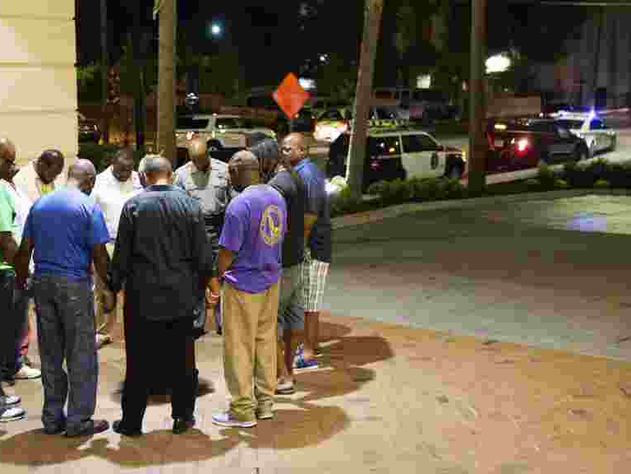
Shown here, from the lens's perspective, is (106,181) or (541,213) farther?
(541,213)

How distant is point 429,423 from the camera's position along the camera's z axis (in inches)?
298

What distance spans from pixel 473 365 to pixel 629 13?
65.3 metres

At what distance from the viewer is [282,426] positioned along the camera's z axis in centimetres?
752

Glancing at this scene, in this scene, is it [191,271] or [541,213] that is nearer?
[191,271]

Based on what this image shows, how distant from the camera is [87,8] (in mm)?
63203

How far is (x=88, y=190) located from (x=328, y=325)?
3555 mm

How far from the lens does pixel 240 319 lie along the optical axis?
740cm

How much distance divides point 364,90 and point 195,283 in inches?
537

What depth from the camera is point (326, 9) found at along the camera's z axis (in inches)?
2506

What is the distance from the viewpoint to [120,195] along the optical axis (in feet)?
30.7

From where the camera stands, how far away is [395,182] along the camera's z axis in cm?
2155

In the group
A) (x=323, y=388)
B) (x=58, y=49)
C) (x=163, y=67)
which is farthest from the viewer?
(x=163, y=67)

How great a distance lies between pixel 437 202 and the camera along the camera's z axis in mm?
21109

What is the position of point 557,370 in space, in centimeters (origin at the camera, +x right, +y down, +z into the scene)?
(196, 108, 894)

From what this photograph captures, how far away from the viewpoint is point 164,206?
7.00 meters

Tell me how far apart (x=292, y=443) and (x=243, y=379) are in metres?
0.58

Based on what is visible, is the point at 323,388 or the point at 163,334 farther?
the point at 323,388

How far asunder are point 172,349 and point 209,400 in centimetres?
107

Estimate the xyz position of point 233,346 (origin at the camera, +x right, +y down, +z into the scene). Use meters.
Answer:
(-0.55, 0.74, 7.40)

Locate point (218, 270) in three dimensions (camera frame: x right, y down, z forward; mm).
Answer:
(-646, 223, 7298)

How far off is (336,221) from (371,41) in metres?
4.27

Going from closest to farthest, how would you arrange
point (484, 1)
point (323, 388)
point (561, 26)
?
1. point (323, 388)
2. point (484, 1)
3. point (561, 26)
